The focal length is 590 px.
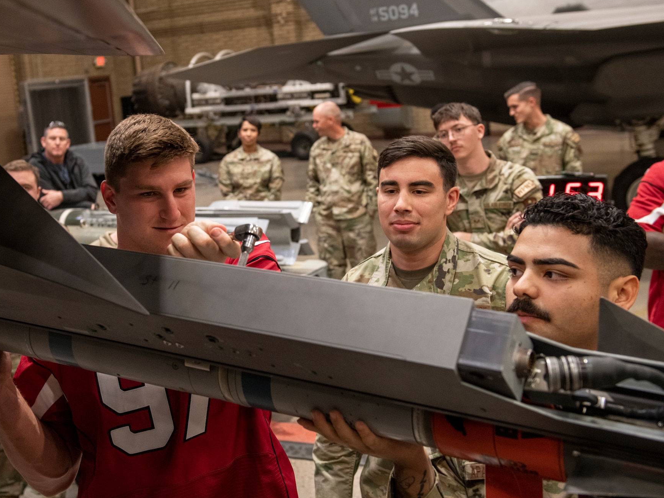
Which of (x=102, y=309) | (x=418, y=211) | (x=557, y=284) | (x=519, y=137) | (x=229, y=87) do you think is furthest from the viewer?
(x=229, y=87)

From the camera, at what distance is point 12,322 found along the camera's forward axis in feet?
4.72

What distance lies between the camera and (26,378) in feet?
5.39

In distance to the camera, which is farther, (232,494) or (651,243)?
(651,243)

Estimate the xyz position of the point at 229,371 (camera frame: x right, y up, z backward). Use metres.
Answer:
(-0.22, -0.26, -1.28)

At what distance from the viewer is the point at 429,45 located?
8.58 m

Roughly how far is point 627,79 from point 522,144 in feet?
7.27

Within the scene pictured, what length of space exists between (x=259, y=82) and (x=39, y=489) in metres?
10.0

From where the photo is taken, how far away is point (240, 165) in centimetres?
758

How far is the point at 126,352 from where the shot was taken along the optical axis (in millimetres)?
1359

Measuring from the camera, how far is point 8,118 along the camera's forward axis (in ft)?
50.4

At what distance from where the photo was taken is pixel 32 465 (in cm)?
155

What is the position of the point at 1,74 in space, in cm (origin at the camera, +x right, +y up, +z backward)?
(-837, 443, -1521)

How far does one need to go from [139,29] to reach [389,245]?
154 centimetres

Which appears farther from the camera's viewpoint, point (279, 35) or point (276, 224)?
point (279, 35)

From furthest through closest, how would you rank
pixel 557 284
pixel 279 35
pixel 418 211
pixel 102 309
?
pixel 279 35
pixel 418 211
pixel 557 284
pixel 102 309

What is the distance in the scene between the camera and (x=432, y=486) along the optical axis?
147 centimetres

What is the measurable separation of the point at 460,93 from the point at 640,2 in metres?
2.73

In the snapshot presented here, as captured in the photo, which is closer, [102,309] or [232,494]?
[102,309]

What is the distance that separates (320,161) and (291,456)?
3.76 m

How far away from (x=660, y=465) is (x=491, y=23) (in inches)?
309

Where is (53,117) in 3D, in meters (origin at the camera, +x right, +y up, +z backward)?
(-6.87, 3.25, -14.79)

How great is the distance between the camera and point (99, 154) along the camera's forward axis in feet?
44.9
